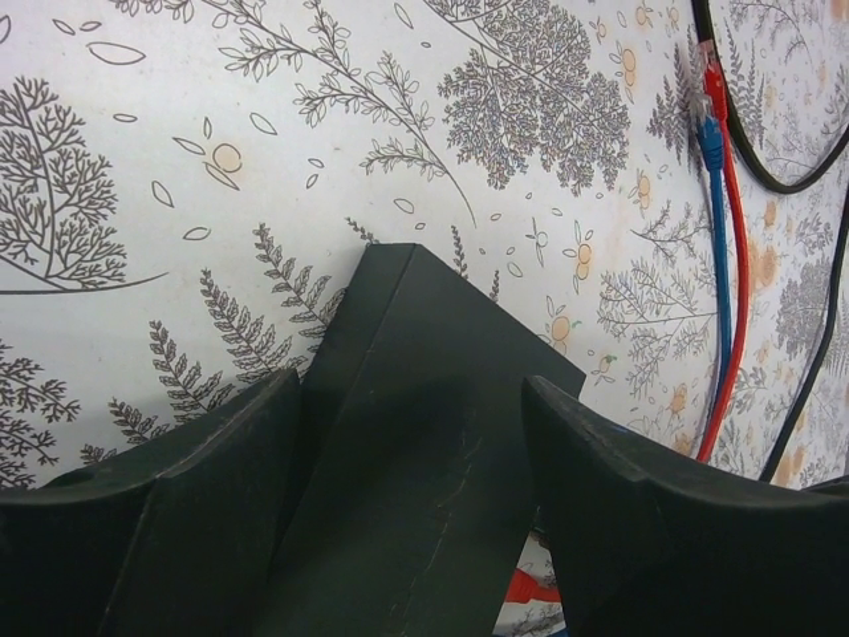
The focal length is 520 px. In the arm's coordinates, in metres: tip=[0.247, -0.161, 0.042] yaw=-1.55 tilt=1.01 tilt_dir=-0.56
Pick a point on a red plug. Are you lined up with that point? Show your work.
Red plug: at (525, 589)
Going straight down, the gripper lands at: (409, 386)
Error right in the image ≈ 0.084 m
Error up in the image ≈ -0.107 m
Image right, in the arm's axes = (cos(yaw), sin(yaw)) = (cos(-1.55), sin(-1.55)) = (0.021, -1.000)
Image up, in the arm's axes = (-sin(yaw), cos(yaw)) = (1.000, 0.021)
Move = error right × image right + error up × image up = 0.084 × (0.021, -1.000) + (-0.107) × (1.000, 0.021) = (-0.105, -0.086) m
New position = tip + move = (0.247, -0.161) + (-0.105, -0.086) = (0.142, -0.247) m
Distance to move = √((-0.105)² + (-0.086)²) = 0.136 m
Lined up (within 0.02 m)? 0.136 ≥ 0.02, so no
